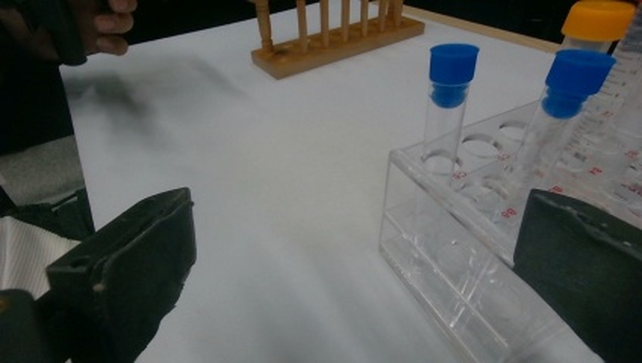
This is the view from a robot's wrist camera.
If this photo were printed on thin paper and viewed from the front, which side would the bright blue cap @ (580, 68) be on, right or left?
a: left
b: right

b

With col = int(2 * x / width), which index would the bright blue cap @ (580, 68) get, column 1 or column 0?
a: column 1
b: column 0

a

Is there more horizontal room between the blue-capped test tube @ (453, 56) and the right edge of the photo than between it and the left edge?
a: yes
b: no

b

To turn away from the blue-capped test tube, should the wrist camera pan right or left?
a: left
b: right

a

